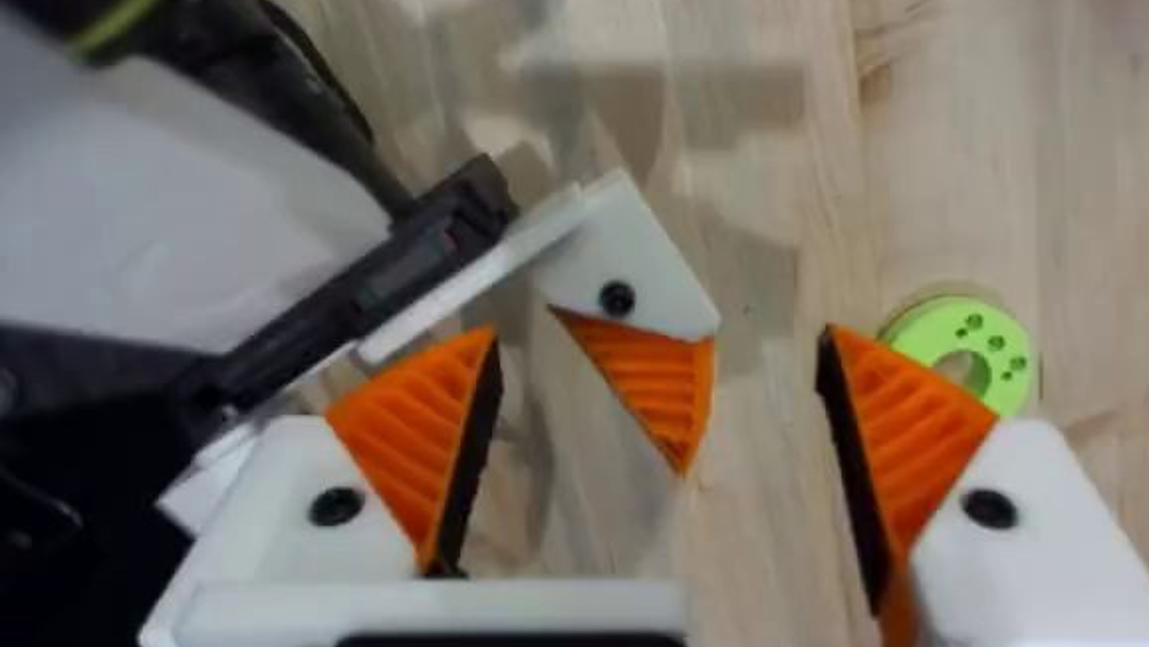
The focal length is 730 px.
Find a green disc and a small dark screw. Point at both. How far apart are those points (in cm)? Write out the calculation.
Green disc: at (949, 326), depth ≈ 39.0 cm
Small dark screw: at (338, 505), depth ≈ 14.3 cm
Offset in the image plane ≈ 22.7 cm
Depth offset = 39.0 - 14.3 = 24.7 cm
Straight-line distance = sqrt(offset in the image plane^2 + depth offset^2) = sqrt(22.7^2 + 24.7^2) = 33.5 cm
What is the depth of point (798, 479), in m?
0.435
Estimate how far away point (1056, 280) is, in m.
0.408
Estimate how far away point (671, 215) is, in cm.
38.2
